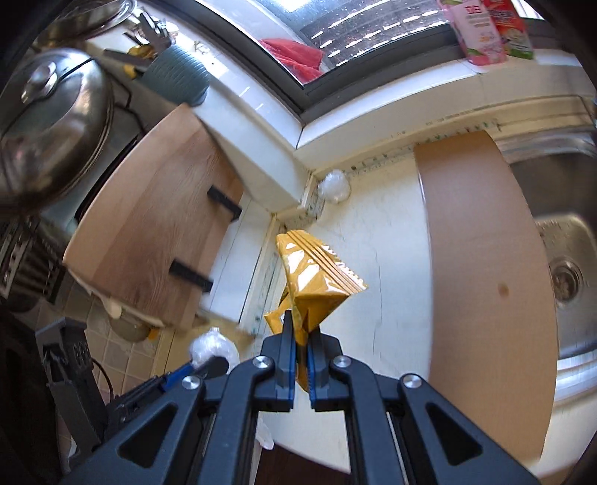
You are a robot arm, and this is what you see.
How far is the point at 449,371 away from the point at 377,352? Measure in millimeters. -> 99 mm
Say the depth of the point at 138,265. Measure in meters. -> 0.237 m
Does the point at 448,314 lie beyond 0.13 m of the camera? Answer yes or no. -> yes
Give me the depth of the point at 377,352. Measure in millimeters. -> 259 mm
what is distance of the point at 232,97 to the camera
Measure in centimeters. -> 36.4 cm
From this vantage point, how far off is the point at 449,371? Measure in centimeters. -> 18.2 cm
